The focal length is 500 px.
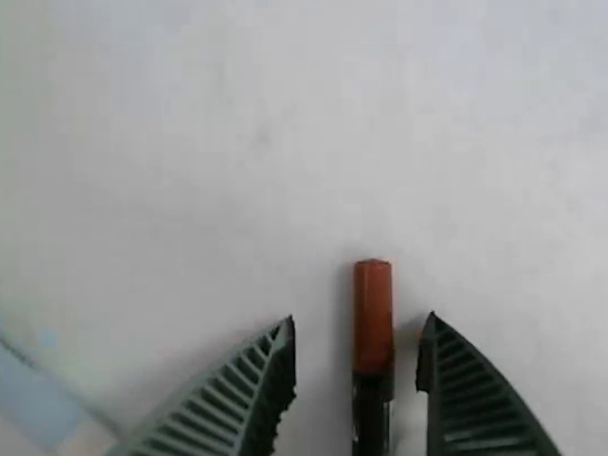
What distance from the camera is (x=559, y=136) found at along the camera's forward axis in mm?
136

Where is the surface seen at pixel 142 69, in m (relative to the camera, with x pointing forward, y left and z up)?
(0.140, 0.043, 0.042)

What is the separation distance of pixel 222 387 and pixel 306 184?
0.06 m

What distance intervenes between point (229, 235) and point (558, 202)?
0.09 metres

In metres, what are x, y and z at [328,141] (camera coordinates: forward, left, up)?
(0.139, -0.007, 0.024)

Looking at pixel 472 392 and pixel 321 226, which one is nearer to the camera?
pixel 472 392

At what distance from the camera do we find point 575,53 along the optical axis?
13.4cm

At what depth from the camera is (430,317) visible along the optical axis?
0.13 meters

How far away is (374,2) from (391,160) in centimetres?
4.2

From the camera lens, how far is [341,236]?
140 millimetres

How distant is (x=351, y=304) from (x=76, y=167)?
8.5 cm

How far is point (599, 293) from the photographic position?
137 millimetres

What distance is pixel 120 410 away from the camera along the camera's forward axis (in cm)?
14.8

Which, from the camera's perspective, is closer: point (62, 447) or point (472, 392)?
point (472, 392)

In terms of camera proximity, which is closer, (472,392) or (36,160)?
(472,392)

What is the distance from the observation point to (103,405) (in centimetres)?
14.9

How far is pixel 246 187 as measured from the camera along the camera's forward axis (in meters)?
0.14

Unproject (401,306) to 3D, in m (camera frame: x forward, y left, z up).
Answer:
(0.142, -0.028, -0.022)

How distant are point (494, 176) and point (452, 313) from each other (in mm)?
40

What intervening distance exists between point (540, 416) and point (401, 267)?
5.8 cm

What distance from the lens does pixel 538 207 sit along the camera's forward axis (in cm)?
13.7
